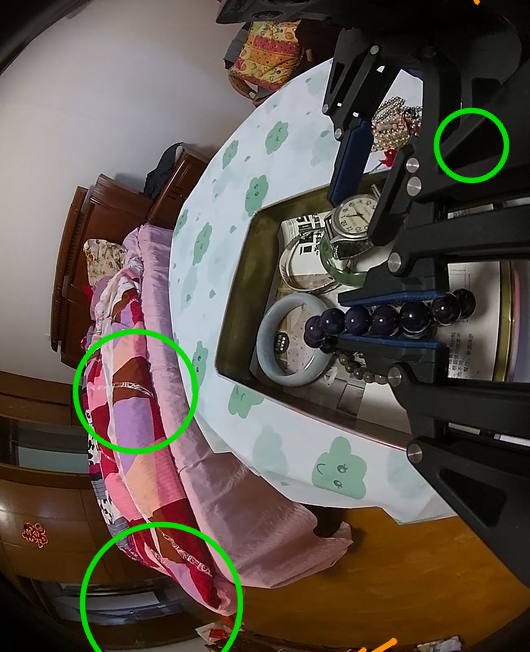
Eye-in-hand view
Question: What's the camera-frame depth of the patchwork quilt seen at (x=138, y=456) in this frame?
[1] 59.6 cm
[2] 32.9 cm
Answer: [1]

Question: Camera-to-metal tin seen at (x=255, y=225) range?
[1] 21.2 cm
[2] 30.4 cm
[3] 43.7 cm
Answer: [1]

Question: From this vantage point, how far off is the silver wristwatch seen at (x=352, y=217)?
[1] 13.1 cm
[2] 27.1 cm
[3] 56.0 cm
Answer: [1]

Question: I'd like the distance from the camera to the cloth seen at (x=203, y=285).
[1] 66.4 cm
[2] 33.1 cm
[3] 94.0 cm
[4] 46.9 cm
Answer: [2]

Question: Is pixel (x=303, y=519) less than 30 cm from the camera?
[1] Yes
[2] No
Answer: [2]

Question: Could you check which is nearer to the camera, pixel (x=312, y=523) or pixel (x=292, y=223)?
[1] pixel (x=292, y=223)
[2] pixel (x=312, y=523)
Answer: [1]

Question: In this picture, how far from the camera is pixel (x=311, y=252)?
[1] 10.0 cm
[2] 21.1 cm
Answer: [2]

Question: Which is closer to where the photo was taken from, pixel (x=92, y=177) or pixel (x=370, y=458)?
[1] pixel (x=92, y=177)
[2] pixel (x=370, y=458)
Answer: [2]

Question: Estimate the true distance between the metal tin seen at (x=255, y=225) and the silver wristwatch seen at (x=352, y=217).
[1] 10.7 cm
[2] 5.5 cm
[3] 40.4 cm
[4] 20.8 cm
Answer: [1]

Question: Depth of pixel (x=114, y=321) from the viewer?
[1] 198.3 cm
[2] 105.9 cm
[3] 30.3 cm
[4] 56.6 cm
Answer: [2]

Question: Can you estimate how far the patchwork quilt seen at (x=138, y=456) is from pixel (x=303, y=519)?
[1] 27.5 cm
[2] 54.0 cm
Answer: [2]

